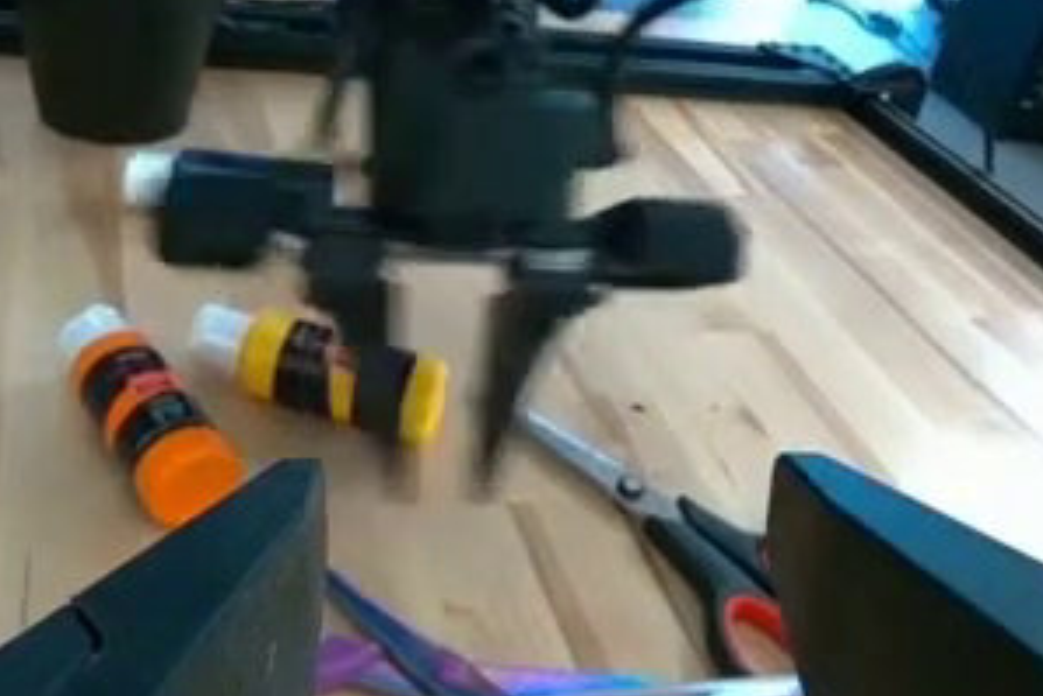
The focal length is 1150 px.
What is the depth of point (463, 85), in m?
0.33
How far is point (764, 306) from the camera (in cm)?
58.7
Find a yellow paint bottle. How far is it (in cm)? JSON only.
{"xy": [383, 396], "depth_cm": 42.7}
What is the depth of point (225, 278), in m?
0.52
